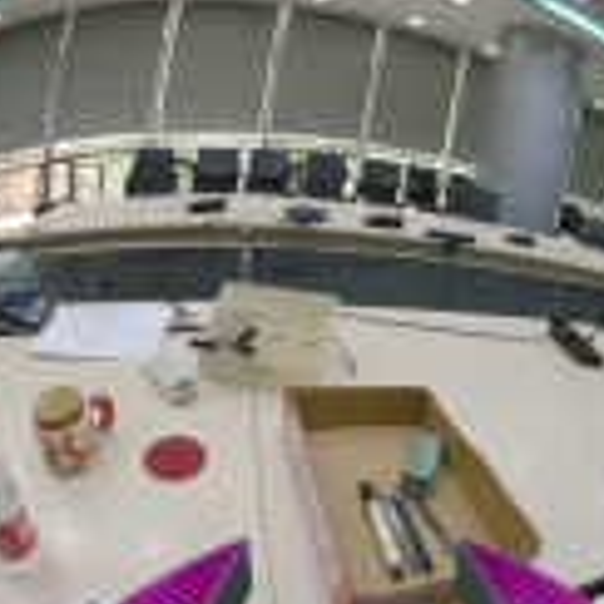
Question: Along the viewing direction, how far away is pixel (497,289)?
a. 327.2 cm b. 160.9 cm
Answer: a

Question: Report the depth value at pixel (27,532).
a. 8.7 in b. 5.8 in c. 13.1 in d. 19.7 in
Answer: c

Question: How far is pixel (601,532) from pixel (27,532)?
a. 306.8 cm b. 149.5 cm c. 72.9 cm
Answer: c

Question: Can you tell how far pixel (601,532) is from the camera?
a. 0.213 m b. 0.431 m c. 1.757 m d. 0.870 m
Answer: b

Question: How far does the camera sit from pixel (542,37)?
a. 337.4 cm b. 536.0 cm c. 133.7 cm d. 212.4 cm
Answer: a

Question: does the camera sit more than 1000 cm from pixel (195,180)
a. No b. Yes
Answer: a

